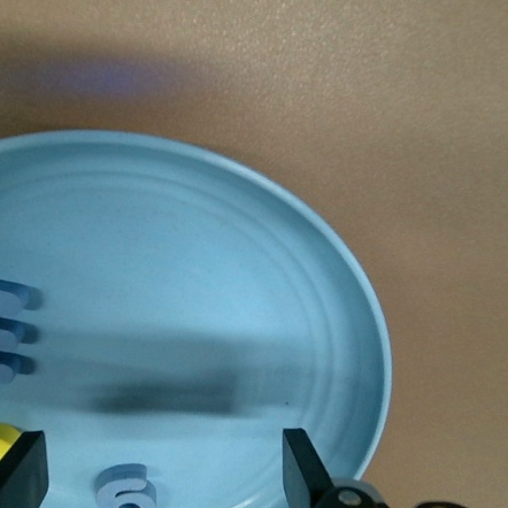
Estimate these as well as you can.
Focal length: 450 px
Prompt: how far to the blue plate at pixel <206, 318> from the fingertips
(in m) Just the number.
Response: 0.047

